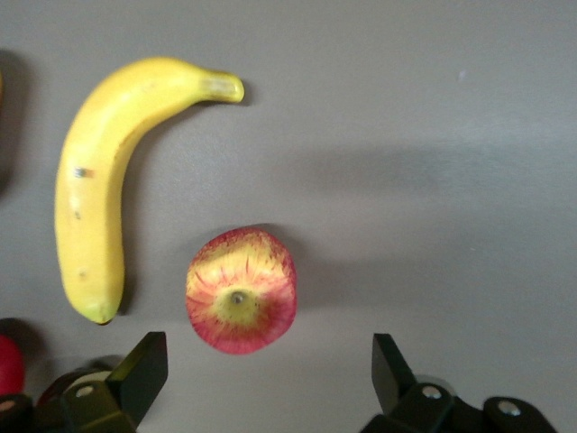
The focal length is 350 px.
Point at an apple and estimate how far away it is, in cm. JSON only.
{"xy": [241, 277], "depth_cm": 18.9}
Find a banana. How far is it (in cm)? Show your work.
Location: (151, 89)
Endpoints: (61, 272), (185, 62)
Span in the image = √((185 − 61)² + (272 − 62)²) = 244 px
Physical span ≈ 15.3 cm
Distance from the camera = focal length × physical span ÷ span in the image = 350 × 15.3 ÷ 244 = 21.9 cm
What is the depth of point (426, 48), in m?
0.234
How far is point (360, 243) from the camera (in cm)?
25.4
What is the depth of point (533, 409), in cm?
9.7
